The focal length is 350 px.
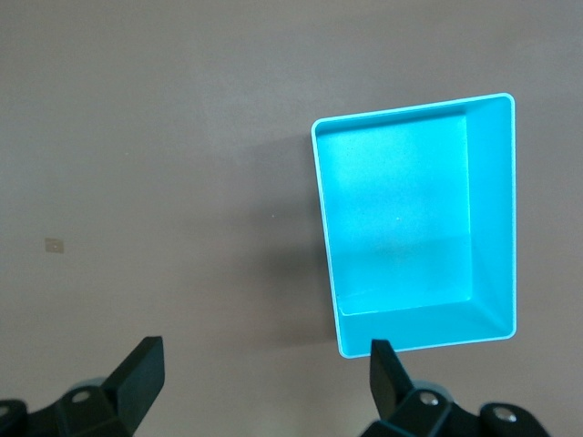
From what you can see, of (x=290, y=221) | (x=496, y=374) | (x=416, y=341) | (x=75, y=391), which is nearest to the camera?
(x=75, y=391)

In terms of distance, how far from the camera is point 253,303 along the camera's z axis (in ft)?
1.884

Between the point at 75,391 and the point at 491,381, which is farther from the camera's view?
the point at 491,381

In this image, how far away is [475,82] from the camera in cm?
49.8

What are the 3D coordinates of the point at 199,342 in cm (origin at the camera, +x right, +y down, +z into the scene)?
(-15.8, 20.7, 59.1)

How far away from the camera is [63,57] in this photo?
499 millimetres

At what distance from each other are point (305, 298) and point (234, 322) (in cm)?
12.5

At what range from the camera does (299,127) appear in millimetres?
515

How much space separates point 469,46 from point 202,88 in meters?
0.381

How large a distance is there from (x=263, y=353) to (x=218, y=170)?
1.026ft

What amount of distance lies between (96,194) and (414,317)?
0.527 m

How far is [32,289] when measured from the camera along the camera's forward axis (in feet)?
1.886

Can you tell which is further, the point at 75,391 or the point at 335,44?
the point at 335,44

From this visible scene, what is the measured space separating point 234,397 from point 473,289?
44.1 cm

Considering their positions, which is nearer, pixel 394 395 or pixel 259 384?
pixel 394 395

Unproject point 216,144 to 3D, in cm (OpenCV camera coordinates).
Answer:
(-11.4, -11.2, 52.1)

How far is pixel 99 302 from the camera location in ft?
1.896

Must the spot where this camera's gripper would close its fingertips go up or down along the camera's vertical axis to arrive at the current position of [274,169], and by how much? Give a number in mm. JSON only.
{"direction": "up", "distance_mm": 135}

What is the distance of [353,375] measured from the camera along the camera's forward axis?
59.9 cm

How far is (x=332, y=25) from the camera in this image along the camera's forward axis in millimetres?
485

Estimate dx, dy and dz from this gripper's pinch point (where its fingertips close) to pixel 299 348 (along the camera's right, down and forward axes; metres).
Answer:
(0.020, 0.155, 0.426)

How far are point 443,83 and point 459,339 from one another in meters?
0.357

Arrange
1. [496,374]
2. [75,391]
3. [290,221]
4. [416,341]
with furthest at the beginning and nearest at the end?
[496,374]
[290,221]
[416,341]
[75,391]

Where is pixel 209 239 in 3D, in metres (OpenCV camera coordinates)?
(-0.131, 0.031, 0.552)

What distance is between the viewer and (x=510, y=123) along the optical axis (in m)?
0.412

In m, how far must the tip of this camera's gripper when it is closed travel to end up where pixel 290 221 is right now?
0.384

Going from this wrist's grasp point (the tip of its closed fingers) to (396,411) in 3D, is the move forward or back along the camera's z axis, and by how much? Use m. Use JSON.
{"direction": "back", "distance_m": 0.063}
